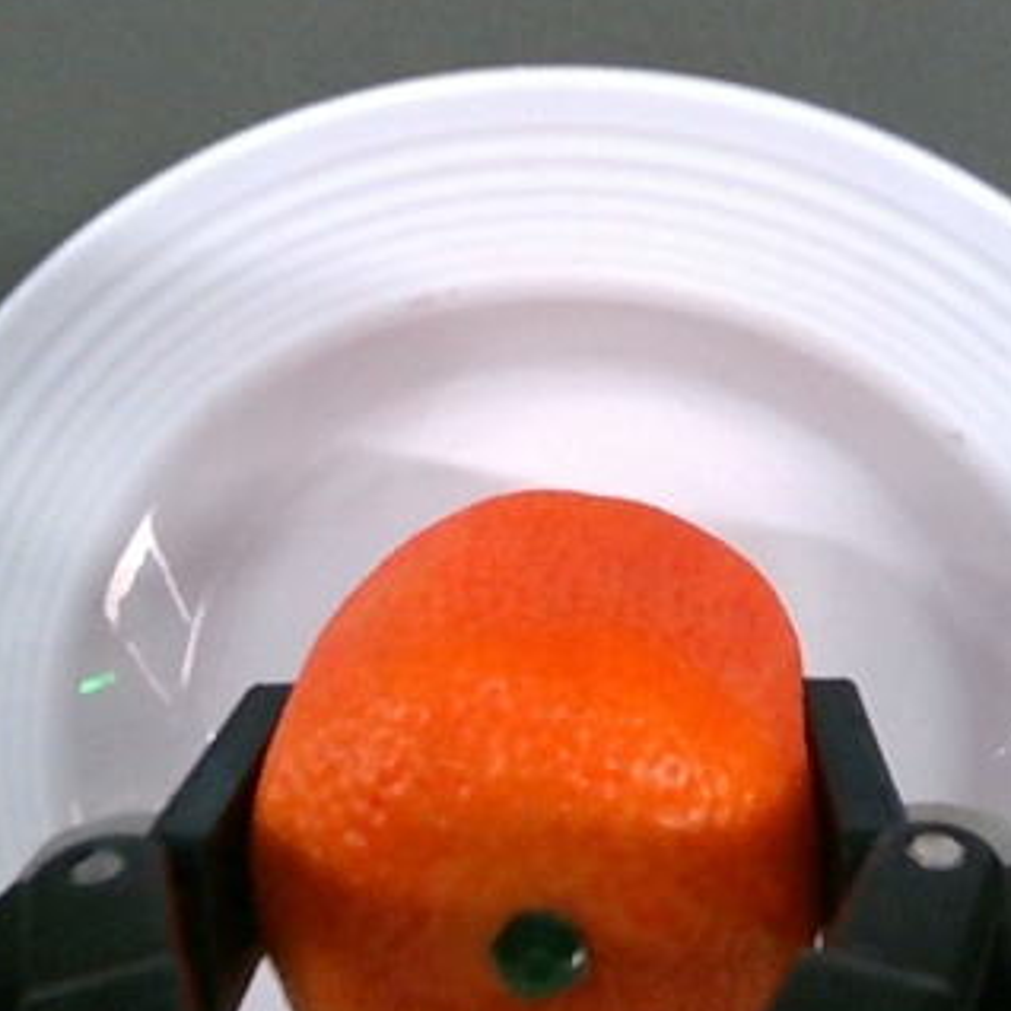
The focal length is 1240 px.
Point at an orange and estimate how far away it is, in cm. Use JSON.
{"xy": [535, 844], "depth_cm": 11.6}
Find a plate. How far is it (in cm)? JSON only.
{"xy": [704, 297], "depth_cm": 17.4}
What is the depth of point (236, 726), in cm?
14.4
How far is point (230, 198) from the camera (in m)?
0.166
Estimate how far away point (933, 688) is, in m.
0.199
